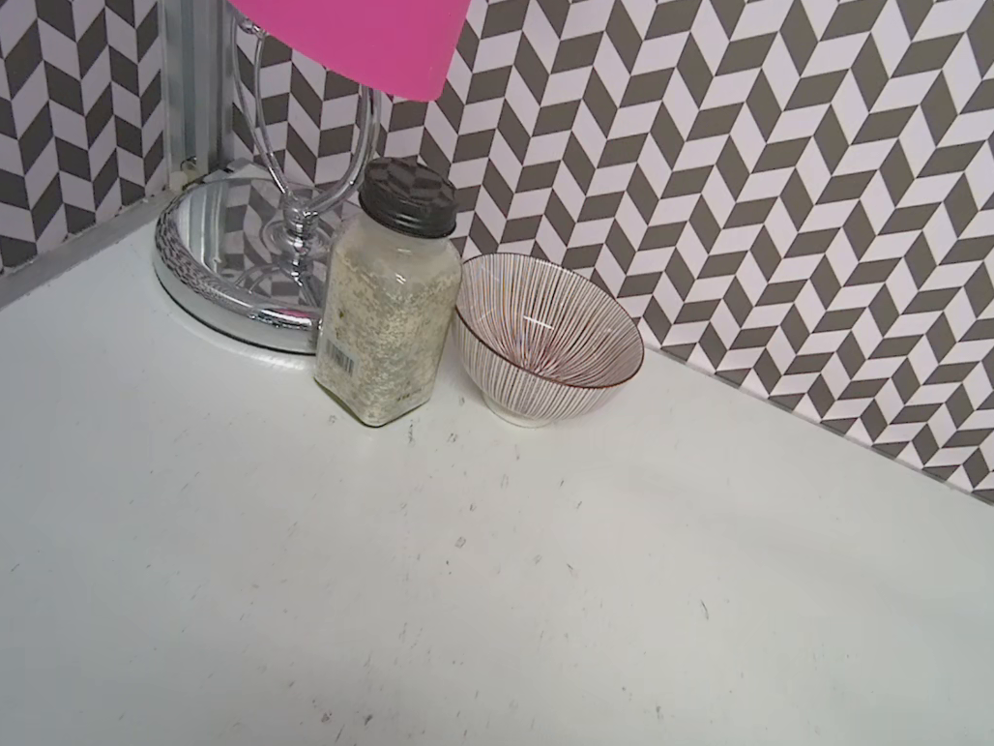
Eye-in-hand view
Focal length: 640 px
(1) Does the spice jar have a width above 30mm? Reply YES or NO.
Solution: YES
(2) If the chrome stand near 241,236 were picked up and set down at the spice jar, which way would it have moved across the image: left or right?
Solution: right
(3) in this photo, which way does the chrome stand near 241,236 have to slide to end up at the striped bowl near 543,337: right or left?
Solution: right
